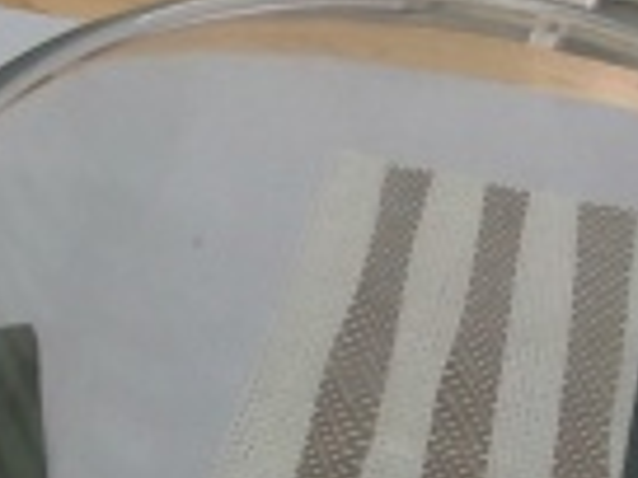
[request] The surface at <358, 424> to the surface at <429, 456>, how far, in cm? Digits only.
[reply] 1.2
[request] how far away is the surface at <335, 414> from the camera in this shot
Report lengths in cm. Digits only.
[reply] 16.0
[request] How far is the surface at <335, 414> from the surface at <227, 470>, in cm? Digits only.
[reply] 2.0
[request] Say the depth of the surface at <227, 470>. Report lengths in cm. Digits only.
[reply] 16.0
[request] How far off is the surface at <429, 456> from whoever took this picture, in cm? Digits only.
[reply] 15.8
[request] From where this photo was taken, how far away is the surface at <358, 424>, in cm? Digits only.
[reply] 16.0
